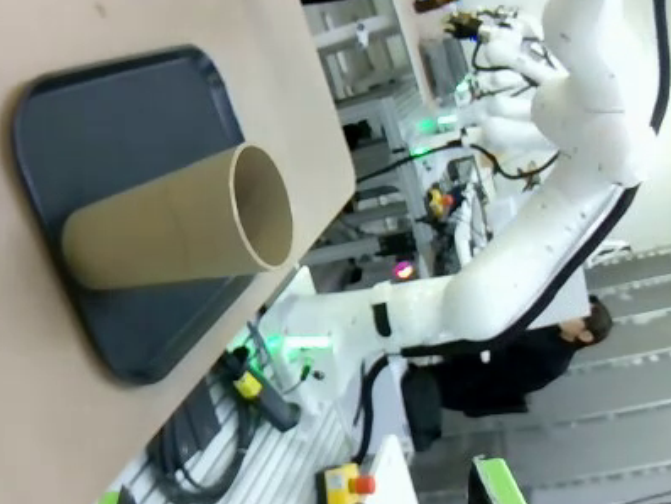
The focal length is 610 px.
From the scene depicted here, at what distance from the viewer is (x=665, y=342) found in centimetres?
396.2

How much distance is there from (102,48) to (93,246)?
19.7 centimetres

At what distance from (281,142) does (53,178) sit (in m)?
0.437

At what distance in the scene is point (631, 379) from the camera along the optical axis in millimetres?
3795

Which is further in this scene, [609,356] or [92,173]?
[609,356]

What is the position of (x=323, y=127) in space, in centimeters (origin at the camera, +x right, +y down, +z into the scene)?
(-1.8, -20.5, 99.0)

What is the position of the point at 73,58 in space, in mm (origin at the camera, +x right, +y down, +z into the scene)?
(-210, -160, 449)

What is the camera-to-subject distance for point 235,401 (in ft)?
2.826

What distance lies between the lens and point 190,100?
597 millimetres

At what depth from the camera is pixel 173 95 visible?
0.570 metres

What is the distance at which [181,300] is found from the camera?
533mm

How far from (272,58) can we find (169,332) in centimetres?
47.3

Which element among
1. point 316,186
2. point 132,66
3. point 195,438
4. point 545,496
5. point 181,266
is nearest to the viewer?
point 181,266

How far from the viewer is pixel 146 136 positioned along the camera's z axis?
0.519 m

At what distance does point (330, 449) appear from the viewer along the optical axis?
110.7cm

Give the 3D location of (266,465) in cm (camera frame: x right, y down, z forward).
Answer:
(-10.3, 32.8, 89.1)

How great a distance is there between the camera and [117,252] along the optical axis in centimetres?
39.0

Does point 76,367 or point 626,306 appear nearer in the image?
point 76,367

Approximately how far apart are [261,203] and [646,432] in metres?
3.805

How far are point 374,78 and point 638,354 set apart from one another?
2.832 meters

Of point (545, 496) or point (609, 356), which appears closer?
point (545, 496)

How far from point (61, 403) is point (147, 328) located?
11.3 centimetres

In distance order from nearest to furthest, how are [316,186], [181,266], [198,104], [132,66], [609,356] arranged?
[181,266] < [132,66] < [198,104] < [316,186] < [609,356]
